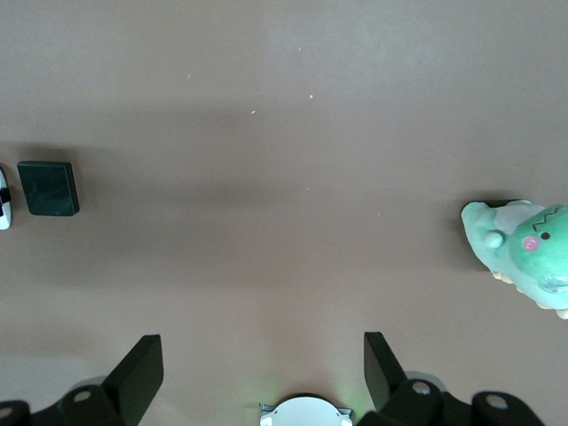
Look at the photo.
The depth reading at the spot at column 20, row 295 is 0.610 m.
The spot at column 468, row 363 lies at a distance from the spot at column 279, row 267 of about 0.406 m.
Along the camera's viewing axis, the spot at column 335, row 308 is 0.599 m out.
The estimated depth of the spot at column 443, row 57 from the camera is 0.445 m.
